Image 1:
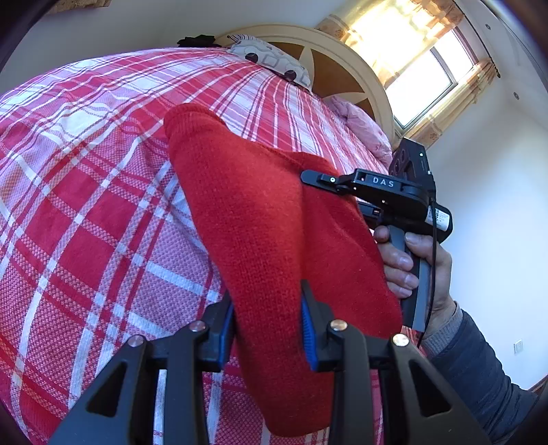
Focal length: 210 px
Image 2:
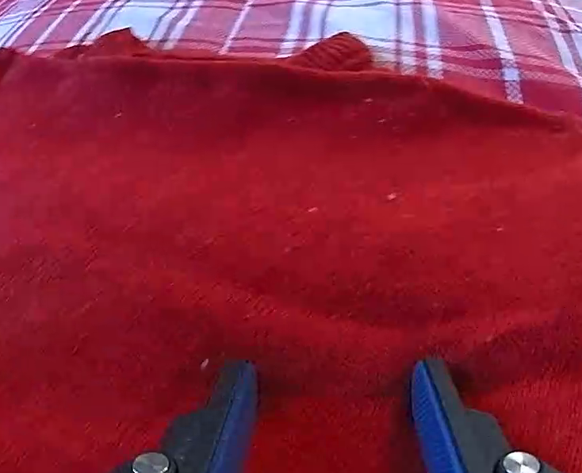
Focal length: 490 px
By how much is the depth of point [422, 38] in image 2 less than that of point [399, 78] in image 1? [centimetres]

94.2

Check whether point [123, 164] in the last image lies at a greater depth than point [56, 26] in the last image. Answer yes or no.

No.

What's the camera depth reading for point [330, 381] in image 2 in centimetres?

12.2

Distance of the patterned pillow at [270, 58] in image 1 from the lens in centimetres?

90.3

